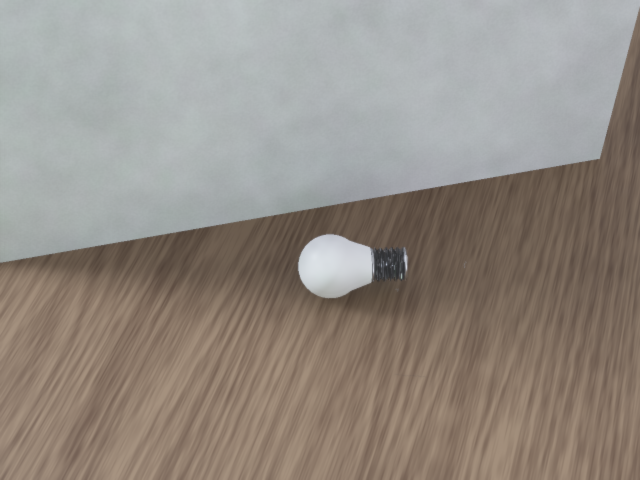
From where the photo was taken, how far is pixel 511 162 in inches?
17.55

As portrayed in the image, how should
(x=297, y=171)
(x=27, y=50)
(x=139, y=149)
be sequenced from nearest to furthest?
(x=27, y=50), (x=139, y=149), (x=297, y=171)

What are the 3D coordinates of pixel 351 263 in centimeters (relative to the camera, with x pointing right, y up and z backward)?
(1.0, -0.8, -39.3)

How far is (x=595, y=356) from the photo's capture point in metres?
0.391

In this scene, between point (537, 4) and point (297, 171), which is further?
point (297, 171)

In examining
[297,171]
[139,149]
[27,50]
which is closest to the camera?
[27,50]

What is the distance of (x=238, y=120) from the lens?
1.298 feet

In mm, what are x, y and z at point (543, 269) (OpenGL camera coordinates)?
(78, -10, -417)

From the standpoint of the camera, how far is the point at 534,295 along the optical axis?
40.9cm

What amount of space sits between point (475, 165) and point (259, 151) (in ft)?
0.278

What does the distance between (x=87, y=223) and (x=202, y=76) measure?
0.232ft

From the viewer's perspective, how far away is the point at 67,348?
0.389 meters

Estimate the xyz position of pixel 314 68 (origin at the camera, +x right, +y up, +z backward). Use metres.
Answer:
(-0.002, 0.056, -0.388)

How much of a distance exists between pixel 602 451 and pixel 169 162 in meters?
0.168

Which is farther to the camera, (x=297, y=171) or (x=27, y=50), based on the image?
(x=297, y=171)

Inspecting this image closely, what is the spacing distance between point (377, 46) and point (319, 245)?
0.067 meters

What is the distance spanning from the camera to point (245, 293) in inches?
16.00

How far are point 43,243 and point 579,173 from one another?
0.198 metres

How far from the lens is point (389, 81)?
401 mm

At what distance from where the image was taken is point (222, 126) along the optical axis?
0.396 m

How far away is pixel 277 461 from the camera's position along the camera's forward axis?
361 mm

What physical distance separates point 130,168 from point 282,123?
0.053 meters
